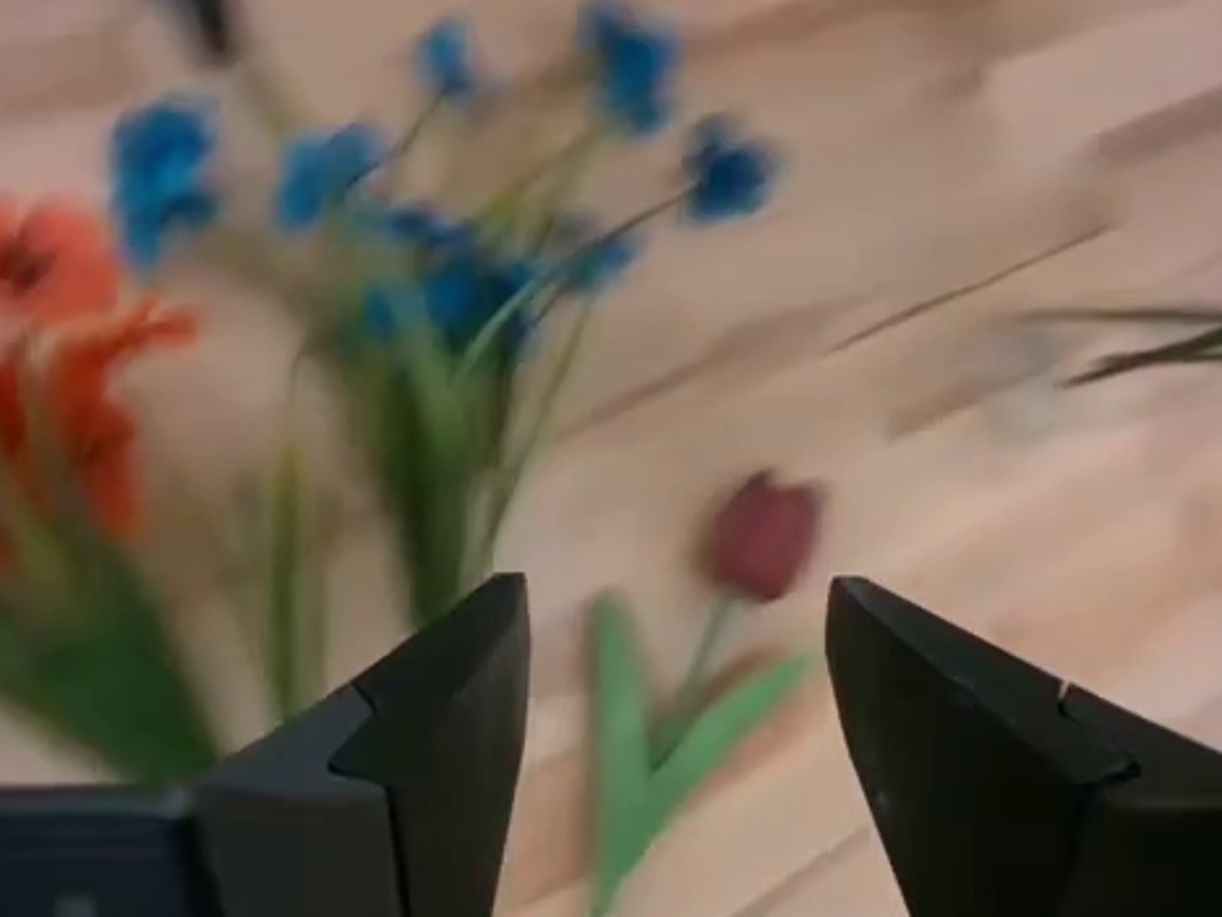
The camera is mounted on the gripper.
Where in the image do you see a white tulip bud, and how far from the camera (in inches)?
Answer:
I can't tell, because I don't see any white tulip bud.
At which pixel can you see the dark red bud, and how far away, in inches?
Answer:
(761, 536), 14.0 inches
